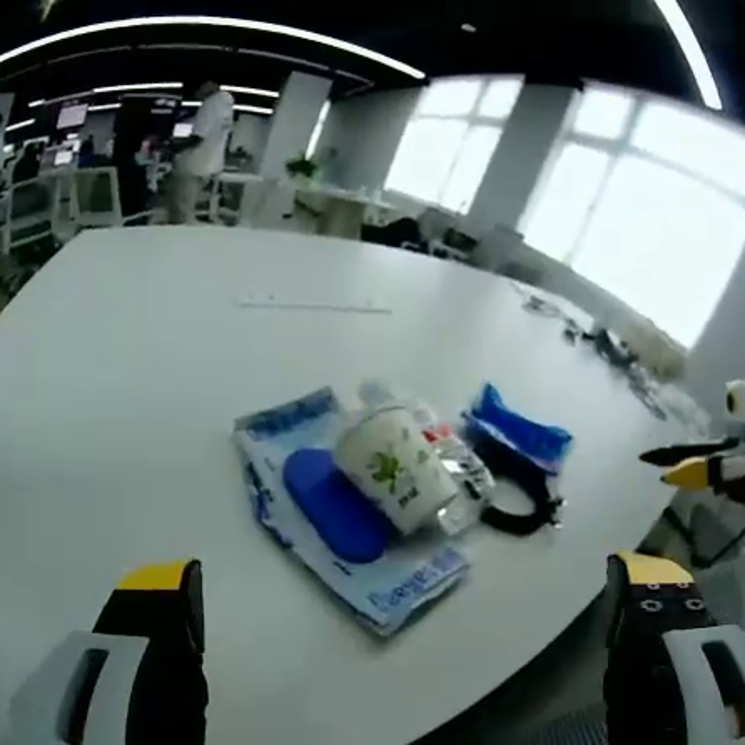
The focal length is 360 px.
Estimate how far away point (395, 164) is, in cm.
383.8
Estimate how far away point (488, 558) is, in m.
0.284
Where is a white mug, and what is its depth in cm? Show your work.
Location: (383, 451)
Edge pixels: (358, 421), (439, 510)
Size in pixels = √((439 - 358)² + (510 - 421)²) = 120 px
Physical size ≈ 8.6 cm
Depth = focal length × physical size / size in pixels = 360 × 8.6 / 120 = 25.8 cm
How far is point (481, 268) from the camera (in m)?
2.187
